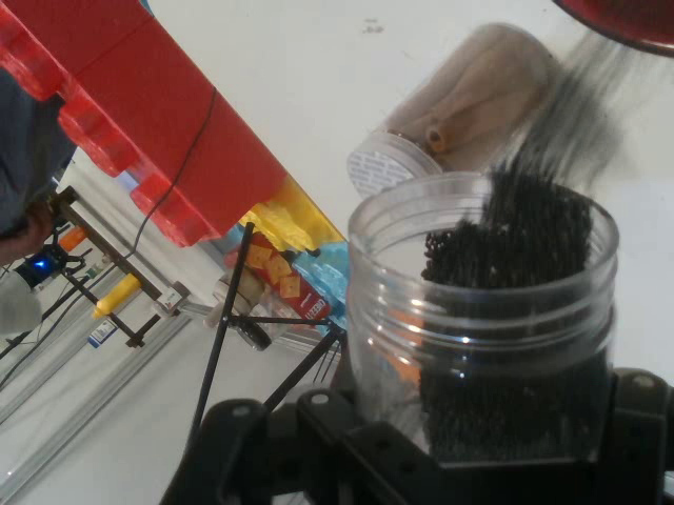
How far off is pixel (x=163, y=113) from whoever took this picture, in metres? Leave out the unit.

0.90

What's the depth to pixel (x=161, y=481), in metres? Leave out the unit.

1.79

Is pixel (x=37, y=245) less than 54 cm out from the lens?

nope

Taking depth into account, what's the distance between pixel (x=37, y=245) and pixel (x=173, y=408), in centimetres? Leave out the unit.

110

